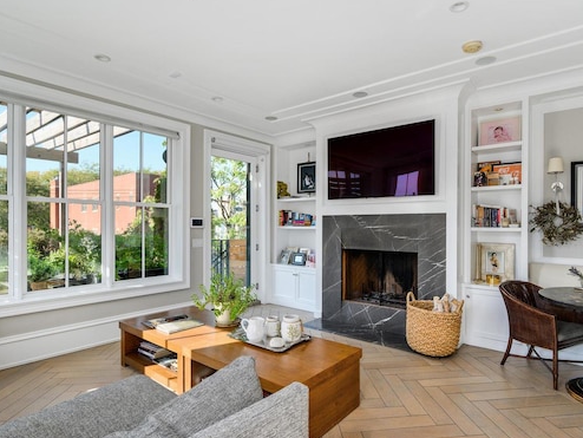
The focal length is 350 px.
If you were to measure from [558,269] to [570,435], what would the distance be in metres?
1.64

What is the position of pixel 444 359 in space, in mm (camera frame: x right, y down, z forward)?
(1371, 1255, 3035)

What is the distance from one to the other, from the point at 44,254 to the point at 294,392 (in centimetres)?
322

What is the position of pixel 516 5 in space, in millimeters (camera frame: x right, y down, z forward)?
(1408, -1333, 2142)

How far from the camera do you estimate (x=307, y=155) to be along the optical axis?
526 centimetres

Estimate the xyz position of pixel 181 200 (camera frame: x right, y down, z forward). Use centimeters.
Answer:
(-124, -21, 417)

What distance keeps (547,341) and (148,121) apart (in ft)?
13.7

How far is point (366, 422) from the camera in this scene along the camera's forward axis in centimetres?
210

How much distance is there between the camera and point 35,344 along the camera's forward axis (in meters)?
3.19

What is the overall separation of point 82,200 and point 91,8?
1802 mm

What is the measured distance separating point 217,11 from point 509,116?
2.96 metres

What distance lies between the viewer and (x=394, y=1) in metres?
2.19

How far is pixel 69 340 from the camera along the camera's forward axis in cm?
336

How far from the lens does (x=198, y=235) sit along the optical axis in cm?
434

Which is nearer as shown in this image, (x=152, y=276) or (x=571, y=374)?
(x=571, y=374)

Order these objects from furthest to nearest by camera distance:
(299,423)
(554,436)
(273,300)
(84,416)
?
(273,300), (554,436), (84,416), (299,423)

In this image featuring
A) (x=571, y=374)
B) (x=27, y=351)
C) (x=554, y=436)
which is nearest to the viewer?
(x=554, y=436)

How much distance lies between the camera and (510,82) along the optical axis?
313 cm

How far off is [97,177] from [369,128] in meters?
2.89

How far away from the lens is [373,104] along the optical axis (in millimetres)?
3792

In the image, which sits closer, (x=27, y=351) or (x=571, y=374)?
(x=571, y=374)

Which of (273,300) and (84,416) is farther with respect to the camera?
(273,300)

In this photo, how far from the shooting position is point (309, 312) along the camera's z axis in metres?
4.76
